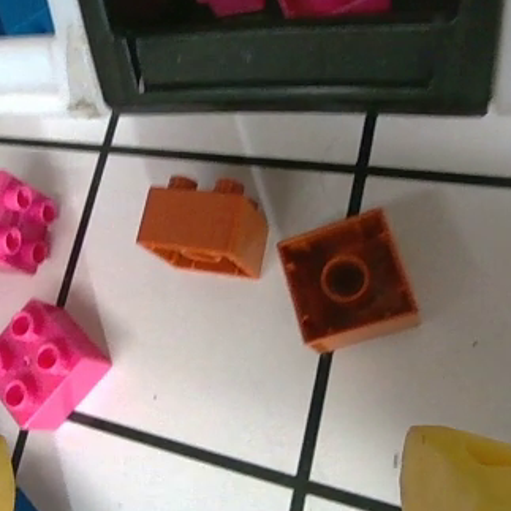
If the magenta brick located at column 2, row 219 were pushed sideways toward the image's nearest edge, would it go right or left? left
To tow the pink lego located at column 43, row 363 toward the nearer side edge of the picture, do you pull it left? yes
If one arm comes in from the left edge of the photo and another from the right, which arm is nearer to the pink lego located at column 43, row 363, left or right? left
